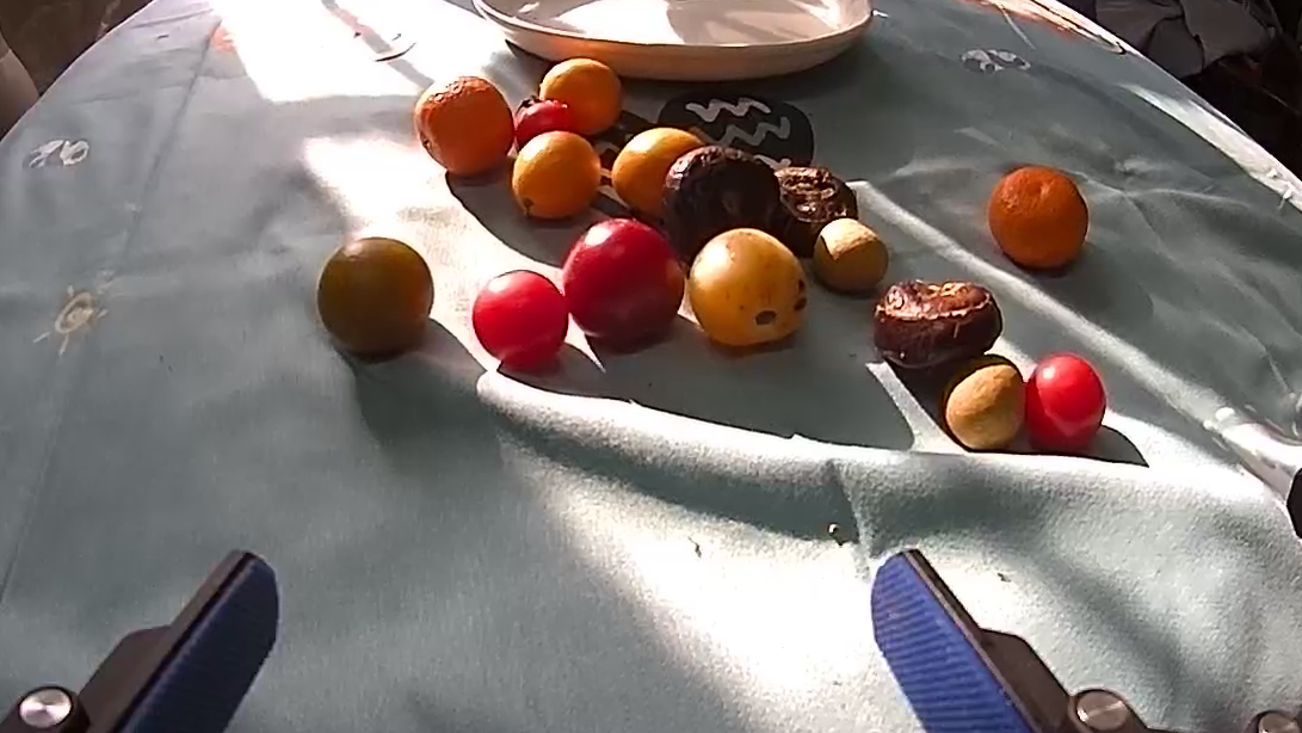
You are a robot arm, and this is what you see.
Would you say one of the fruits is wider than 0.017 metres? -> Yes.
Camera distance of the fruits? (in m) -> 0.231 metres.
